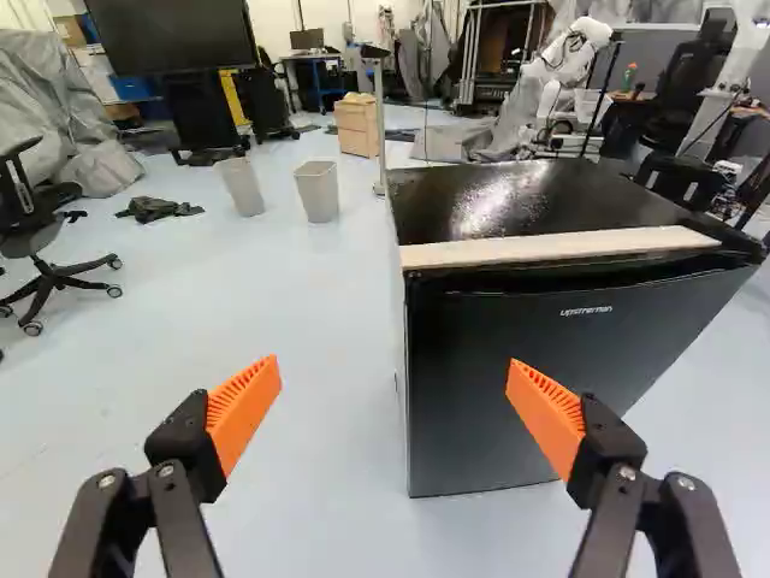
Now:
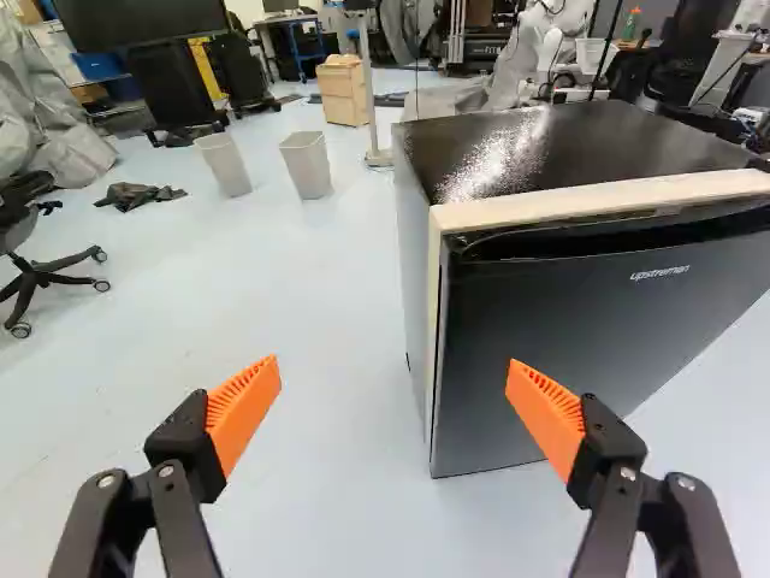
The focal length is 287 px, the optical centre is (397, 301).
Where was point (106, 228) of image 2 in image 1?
[125, 237]
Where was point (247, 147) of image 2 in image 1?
[264, 171]
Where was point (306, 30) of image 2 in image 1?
[328, 67]
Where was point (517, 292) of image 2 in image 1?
[466, 320]
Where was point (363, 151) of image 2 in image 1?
[373, 180]
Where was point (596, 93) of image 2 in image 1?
[590, 140]
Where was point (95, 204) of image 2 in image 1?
[117, 214]
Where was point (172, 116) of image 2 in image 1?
[197, 137]
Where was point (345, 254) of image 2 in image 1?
[346, 276]
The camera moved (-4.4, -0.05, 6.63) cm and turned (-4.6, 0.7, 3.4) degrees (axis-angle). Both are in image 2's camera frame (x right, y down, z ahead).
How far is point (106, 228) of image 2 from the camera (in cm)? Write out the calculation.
In image 1: (125, 237)
Lens distortion: too large to triangulate
Estimated depth: about 211.3 cm
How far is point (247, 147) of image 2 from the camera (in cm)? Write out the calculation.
In image 1: (264, 171)
Lens distortion: small
Without the rotation = (264, 171) rotated by (4.6, -0.7, -3.4) degrees = (246, 150)
Disparity in y = 150 - 147 = 3 px, too small to triangulate
Estimated depth: about 321.9 cm
